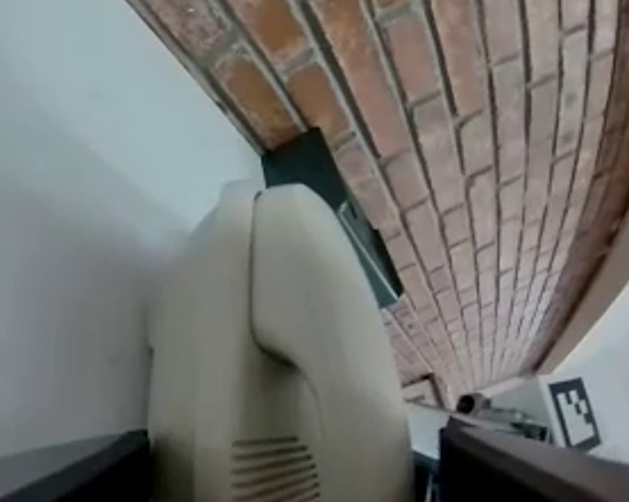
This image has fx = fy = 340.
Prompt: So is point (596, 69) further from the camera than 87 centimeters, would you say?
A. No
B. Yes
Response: A

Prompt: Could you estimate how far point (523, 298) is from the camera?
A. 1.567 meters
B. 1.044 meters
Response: B

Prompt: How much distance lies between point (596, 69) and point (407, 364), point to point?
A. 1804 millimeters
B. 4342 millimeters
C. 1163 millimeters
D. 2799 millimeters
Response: C

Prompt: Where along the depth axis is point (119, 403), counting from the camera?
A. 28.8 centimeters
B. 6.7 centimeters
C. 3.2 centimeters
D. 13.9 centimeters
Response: D

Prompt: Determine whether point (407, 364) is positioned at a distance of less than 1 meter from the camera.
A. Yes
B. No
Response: B

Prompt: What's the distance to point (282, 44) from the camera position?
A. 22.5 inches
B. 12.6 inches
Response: B

